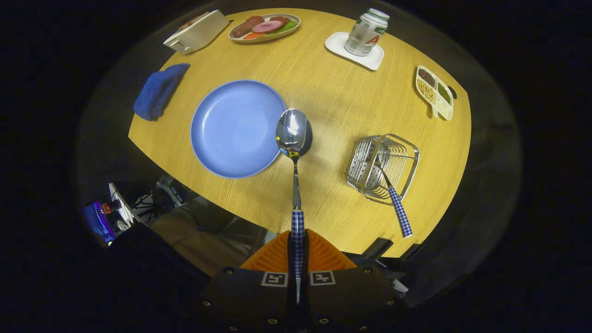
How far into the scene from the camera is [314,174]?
0.928 feet

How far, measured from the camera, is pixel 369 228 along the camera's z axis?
0.976 ft

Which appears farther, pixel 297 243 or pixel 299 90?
pixel 299 90

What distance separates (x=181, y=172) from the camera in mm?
289

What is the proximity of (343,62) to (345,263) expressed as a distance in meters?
0.395

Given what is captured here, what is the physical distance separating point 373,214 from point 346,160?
150mm

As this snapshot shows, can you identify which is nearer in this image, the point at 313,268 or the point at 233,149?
the point at 313,268

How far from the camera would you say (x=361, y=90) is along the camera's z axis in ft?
0.832

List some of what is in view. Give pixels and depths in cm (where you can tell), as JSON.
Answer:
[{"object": "blue plate", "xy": [236, 128], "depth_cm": 26.7}, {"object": "spoon", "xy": [294, 135], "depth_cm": 14.8}, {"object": "fork", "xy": [393, 196]}, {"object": "table", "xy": [333, 97], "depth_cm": 25.9}, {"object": "wire cutlery holder", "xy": [386, 166]}, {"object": "can", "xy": [367, 32]}]

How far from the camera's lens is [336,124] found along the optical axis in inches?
10.54

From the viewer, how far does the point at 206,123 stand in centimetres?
25.9

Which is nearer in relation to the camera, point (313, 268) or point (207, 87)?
point (313, 268)

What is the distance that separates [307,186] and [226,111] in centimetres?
23.9

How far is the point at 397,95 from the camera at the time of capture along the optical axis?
0.821ft

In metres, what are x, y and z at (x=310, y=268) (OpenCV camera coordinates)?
(0.006, 0.067, 0.074)

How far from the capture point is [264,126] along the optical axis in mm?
265

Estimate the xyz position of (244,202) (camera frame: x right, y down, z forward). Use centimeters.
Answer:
(-11.4, 7.0, 29.3)

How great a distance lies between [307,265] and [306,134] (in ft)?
0.436
